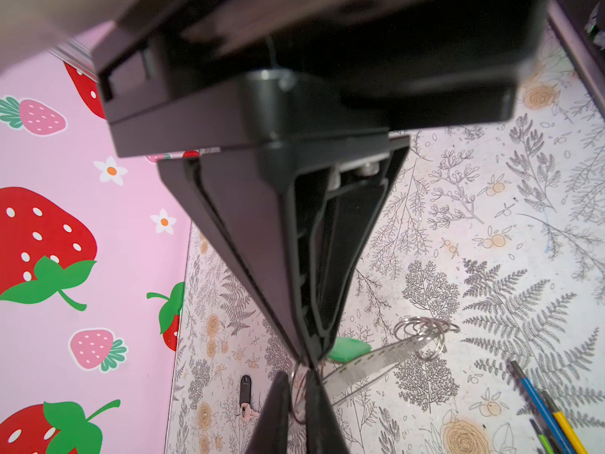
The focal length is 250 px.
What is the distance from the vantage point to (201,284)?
562mm

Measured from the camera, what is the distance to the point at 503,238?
0.900 feet

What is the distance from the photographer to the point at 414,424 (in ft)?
0.884

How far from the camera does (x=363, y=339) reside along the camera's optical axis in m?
0.326

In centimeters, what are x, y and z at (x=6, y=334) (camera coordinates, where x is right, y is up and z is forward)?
(-46.5, -15.7, 38.3)

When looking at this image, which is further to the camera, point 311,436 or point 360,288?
point 360,288

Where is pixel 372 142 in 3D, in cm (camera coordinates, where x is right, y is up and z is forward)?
(1.7, 1.9, 6.3)

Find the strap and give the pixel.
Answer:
(374, 360)

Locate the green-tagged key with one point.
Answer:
(348, 349)

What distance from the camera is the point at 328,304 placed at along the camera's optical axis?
92 mm

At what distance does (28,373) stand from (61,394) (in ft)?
0.195

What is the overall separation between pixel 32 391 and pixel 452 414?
0.606 m

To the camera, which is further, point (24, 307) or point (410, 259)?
point (24, 307)

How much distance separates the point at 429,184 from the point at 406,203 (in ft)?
0.115

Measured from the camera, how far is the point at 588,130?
26.3 centimetres

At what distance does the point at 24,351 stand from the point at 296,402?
1.460ft

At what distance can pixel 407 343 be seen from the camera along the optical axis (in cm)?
29.5

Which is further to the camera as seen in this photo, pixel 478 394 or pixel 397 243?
pixel 397 243

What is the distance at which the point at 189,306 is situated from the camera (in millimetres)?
567
